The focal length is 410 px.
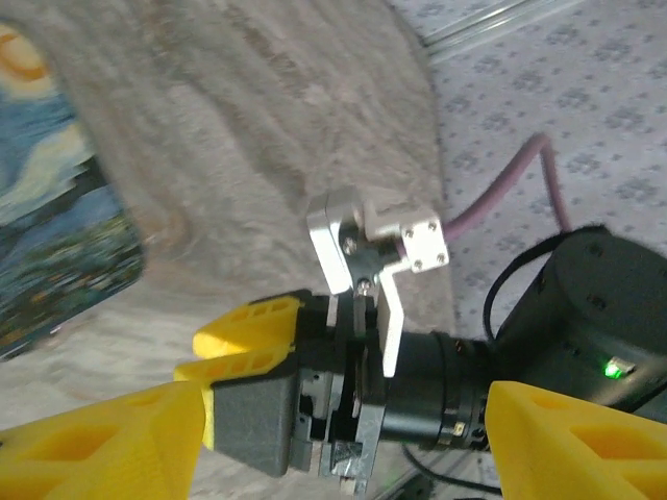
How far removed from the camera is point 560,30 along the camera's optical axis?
0.71 m

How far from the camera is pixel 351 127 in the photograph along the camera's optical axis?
0.53 meters

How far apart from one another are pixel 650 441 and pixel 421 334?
15.3 cm

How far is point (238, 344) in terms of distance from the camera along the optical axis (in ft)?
0.74

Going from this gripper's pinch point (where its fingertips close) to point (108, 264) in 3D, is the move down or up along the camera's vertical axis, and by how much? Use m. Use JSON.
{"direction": "up", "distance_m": 0.029}

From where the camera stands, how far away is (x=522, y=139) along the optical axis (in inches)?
29.00

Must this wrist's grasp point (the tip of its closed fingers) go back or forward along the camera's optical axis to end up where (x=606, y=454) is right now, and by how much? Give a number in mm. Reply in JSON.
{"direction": "back", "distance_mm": 22}

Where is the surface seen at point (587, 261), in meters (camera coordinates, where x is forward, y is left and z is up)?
(0.155, -0.095, -0.004)

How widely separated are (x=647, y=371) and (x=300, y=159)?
36.7 cm

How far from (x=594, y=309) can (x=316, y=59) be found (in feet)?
1.46

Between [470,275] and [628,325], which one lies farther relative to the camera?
[470,275]

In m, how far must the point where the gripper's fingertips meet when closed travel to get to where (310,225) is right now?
0.09

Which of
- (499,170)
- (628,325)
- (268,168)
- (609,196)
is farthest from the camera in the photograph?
(499,170)

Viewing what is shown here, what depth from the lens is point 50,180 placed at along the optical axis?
0.595 feet

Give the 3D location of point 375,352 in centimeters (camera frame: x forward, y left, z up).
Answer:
(18.9, -1.7, -4.7)

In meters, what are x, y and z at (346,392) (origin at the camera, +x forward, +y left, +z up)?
(0.184, -0.004, -0.064)

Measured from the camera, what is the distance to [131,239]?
0.21 metres

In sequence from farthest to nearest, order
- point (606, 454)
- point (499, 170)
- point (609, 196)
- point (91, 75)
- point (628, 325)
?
1. point (499, 170)
2. point (609, 196)
3. point (91, 75)
4. point (628, 325)
5. point (606, 454)

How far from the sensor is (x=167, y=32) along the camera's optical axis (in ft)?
1.07

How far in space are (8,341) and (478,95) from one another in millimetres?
819

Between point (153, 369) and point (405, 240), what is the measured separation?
0.22 m

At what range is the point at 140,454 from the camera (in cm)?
6.6

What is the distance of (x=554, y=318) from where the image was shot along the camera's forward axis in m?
0.15

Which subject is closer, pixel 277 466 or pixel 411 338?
pixel 277 466

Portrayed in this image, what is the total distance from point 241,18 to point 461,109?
1.761ft

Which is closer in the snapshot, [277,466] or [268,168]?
[277,466]

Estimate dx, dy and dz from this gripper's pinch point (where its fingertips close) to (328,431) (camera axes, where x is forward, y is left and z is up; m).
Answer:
(0.089, 0.006, -0.046)
